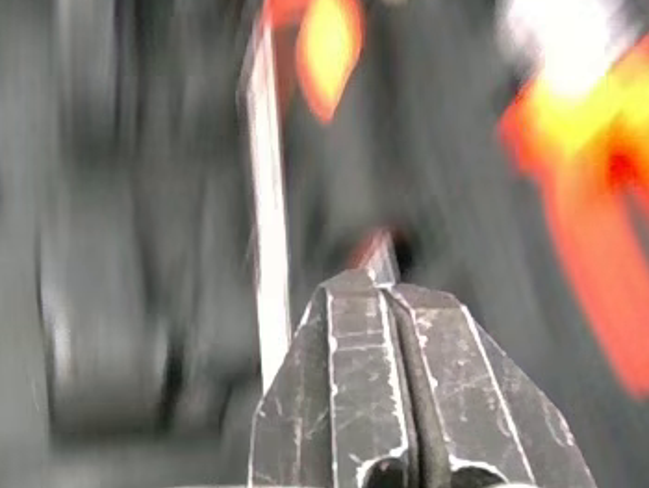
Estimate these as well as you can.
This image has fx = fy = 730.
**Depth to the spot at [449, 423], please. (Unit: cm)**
6.7 centimeters.

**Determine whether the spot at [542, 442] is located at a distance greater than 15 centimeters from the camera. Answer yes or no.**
No.

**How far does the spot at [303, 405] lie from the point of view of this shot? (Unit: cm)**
7.1 centimeters.

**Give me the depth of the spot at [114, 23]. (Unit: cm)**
21.3 centimeters.

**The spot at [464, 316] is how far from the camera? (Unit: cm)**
8.5 centimeters.

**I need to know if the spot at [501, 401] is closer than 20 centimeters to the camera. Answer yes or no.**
Yes.

